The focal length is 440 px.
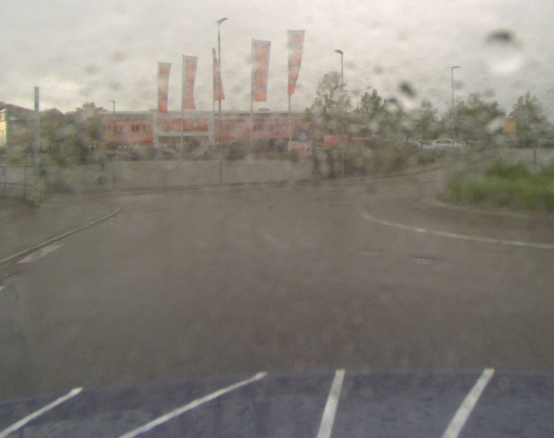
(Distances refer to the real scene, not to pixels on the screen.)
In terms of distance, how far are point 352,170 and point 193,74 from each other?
16716mm

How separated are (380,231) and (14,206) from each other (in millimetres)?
13068

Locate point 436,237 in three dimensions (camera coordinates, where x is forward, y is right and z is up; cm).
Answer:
(806, 305, -36)

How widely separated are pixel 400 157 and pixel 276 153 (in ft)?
28.4

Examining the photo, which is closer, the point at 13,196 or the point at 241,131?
the point at 13,196

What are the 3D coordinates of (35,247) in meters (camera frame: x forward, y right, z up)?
(9.60, -4.58, -0.46)

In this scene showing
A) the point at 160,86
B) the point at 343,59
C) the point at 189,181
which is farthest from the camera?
the point at 160,86

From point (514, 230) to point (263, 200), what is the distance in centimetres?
1032

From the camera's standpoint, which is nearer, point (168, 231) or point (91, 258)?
point (91, 258)

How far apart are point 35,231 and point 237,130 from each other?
69.8 m

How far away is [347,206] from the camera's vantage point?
13.6 metres

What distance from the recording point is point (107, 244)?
9706 mm

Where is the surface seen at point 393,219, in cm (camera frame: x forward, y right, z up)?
(1048, 290, -3)

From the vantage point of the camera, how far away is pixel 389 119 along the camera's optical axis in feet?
197

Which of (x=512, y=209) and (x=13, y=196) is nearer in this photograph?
(x=512, y=209)

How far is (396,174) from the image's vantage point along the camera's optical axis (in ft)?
90.5

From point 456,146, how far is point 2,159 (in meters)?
61.5

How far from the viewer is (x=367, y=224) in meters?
10.1

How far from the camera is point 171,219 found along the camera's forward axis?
42.6 feet

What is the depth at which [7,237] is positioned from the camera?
10749 mm

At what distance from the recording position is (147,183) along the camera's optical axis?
39.8 meters

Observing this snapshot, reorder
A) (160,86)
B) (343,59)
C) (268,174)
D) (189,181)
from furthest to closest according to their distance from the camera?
1. (160,86)
2. (189,181)
3. (268,174)
4. (343,59)

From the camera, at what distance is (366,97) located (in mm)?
59547
